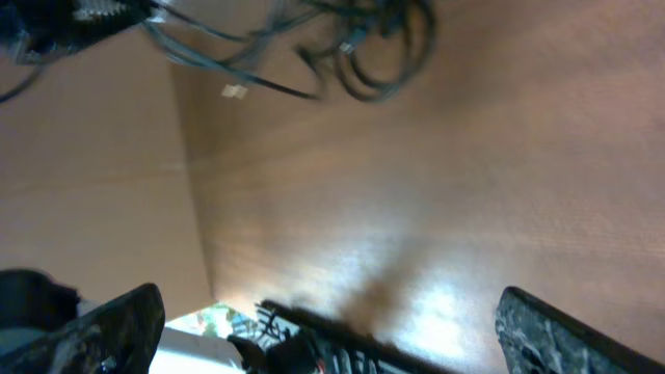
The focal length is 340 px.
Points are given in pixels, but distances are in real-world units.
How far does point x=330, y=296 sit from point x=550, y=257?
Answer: around 12.4 in
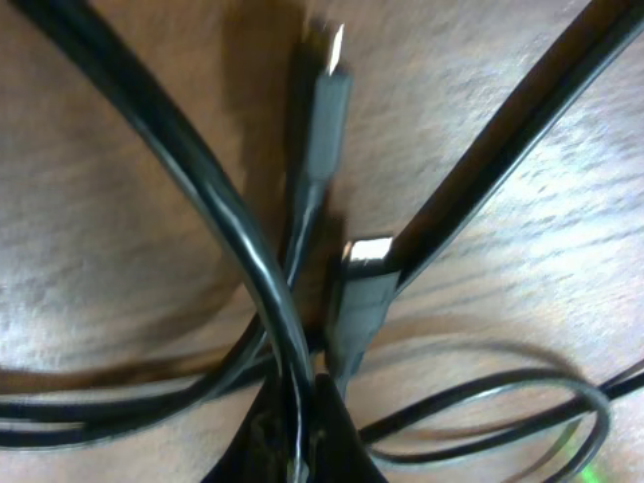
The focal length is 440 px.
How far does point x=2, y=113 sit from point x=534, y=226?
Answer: around 4.9 in
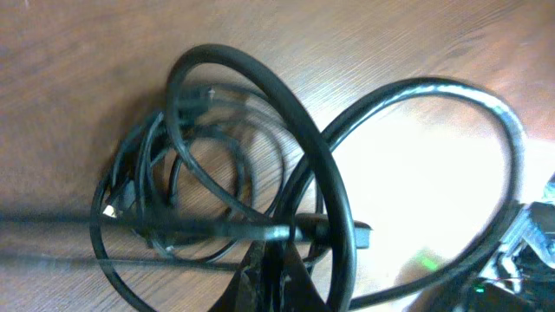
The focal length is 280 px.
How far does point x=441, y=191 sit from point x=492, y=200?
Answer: around 6.3 in
